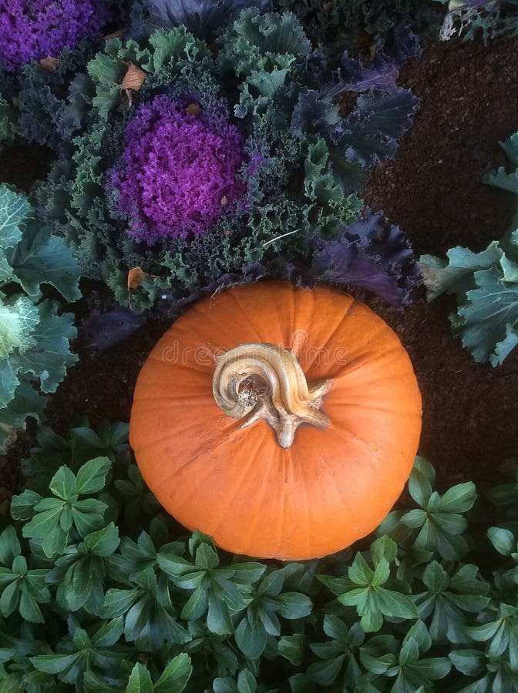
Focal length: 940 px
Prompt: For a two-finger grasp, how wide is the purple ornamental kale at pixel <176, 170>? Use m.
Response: 0.12 m, roughly.

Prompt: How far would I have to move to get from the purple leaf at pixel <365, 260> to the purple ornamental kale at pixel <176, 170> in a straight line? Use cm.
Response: 20 cm or so.

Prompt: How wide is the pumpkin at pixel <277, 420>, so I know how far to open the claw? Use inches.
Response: Around 10 in, I'd say.

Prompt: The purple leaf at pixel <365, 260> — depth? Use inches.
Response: The depth is 35 in.

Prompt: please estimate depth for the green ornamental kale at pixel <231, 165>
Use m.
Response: Approximately 0.92 m.

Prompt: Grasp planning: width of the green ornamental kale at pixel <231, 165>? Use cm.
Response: Probably around 34 cm.

